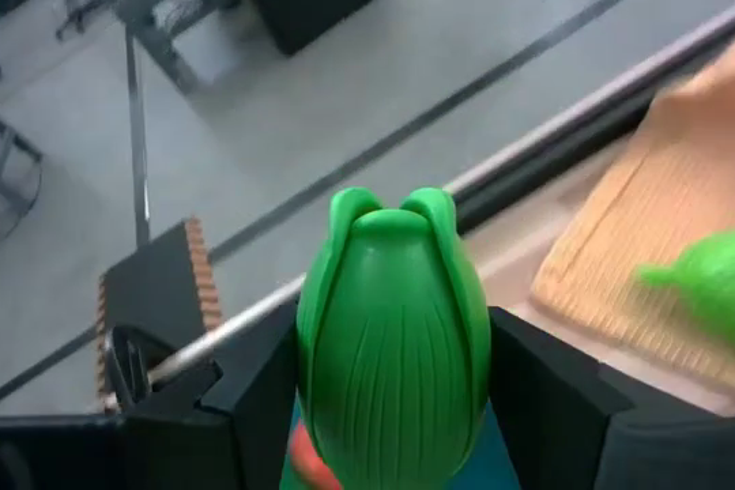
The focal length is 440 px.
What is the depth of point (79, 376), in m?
1.72
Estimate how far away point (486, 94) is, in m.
1.74
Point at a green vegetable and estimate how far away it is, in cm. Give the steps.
Pixel: (388, 357)
Edge pixels: (298, 338), (489, 338)
Size in pixels = 489 - 298 = 191 px
True size ~ 3.8 cm
Depth = focal length * true size / size in pixels = 440 * 3.8 / 191 = 8.8 cm
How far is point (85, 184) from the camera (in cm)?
252.3
